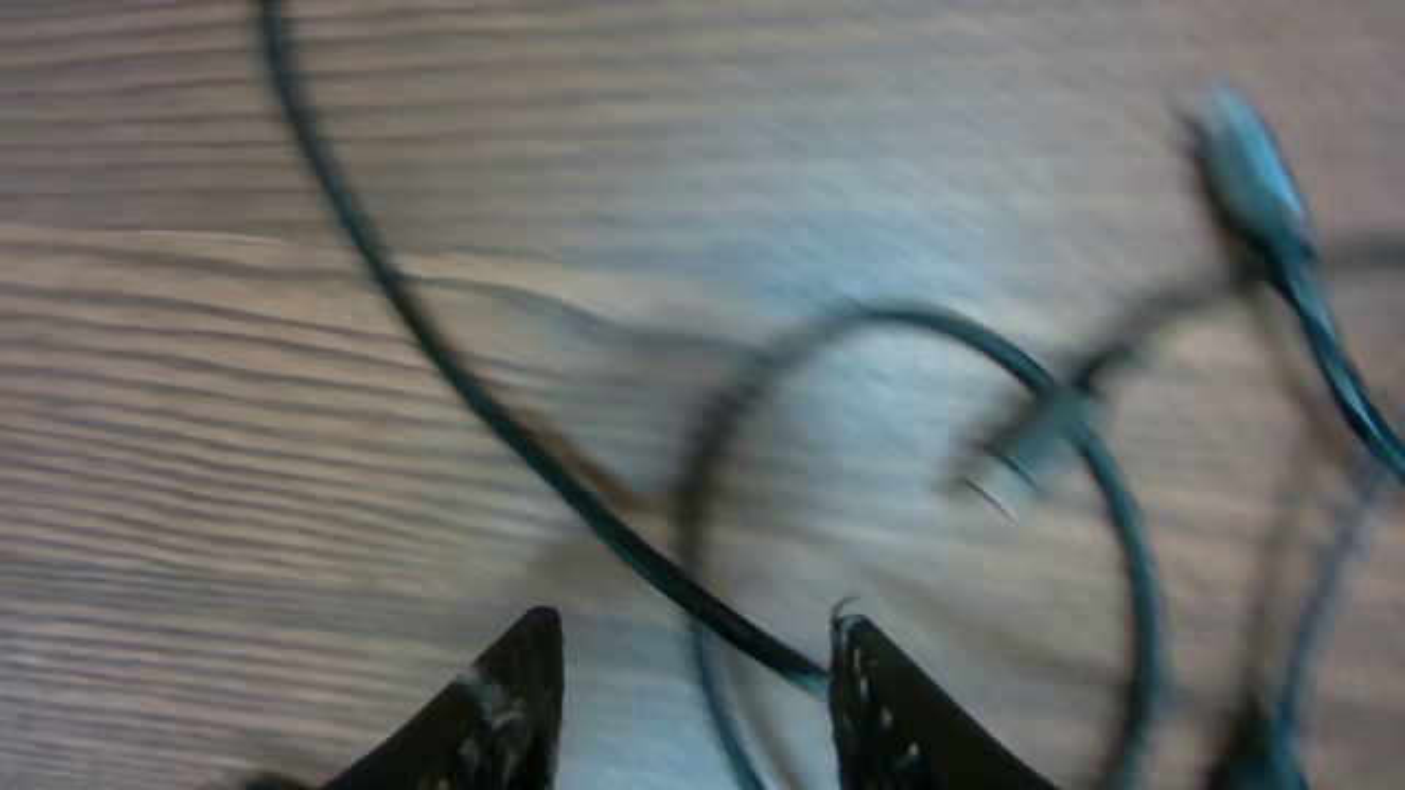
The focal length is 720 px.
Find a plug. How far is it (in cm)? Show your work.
Position in the image: (1032, 450)
Opposite edges: (988, 500), (1083, 387)
Apparent size = √((1083 - 988)² + (500 - 387)²) = 148 px
Actual size ≈ 3.0 cm
Depth = focal length × actual size / apparent size = 720 × 3.0 / 148 = 14.6 cm
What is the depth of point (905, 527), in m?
0.147
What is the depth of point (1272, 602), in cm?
14.5
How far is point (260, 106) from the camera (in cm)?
15.4
